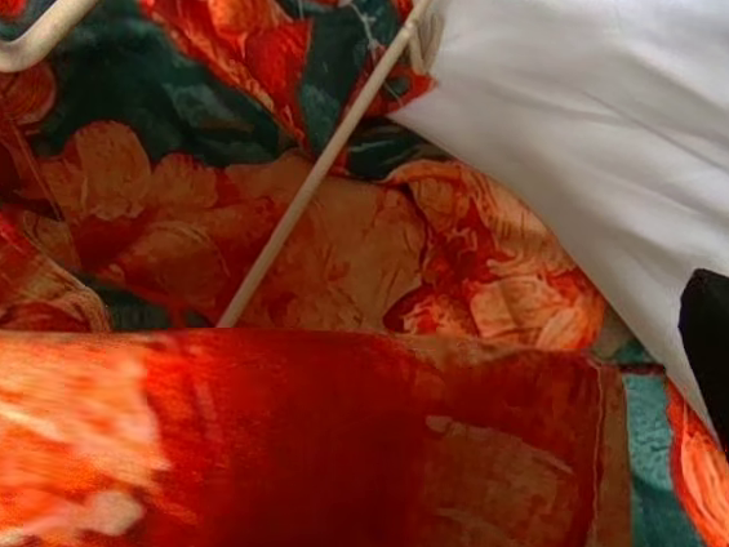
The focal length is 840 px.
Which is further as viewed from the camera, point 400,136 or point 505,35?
point 505,35

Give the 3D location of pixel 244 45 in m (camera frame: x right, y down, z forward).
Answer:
(-0.036, -0.067, 0.254)

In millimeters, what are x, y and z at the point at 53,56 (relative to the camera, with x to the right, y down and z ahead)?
(-92, -64, 248)

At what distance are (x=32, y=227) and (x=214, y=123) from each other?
64mm

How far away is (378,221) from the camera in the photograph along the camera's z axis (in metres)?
0.247

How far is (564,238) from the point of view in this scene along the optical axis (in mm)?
264

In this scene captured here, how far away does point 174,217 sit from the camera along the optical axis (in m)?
0.236

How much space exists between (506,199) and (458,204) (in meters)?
0.014

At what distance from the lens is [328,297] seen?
9.20 inches

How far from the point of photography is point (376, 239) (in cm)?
24.4

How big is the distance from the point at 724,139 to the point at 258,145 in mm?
158

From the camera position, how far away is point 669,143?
0.945ft

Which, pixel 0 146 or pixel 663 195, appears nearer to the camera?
pixel 0 146

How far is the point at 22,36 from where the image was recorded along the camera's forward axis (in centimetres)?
24.1

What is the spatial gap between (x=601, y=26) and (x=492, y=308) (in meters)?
0.126

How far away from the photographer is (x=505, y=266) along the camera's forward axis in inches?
9.57
